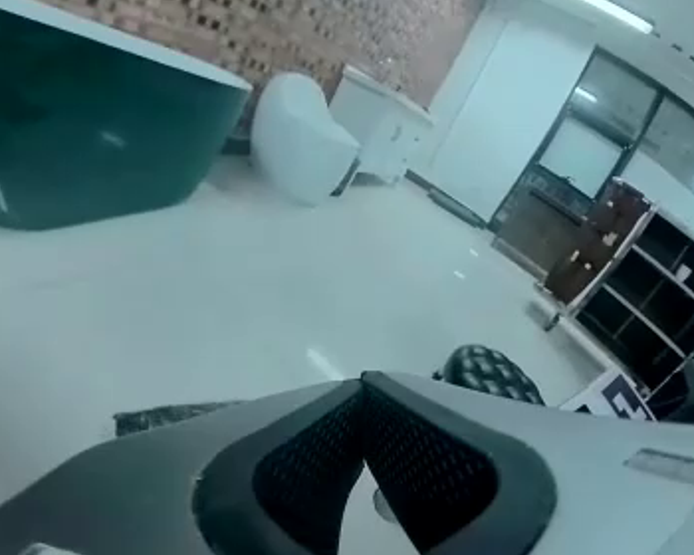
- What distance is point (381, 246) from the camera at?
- 1.65 metres
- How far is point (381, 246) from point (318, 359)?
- 0.93 metres
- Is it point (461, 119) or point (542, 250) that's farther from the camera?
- point (461, 119)
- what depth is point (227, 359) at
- 0.72 metres
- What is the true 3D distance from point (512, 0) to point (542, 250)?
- 2.92 metres
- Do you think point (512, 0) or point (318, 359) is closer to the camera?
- point (318, 359)
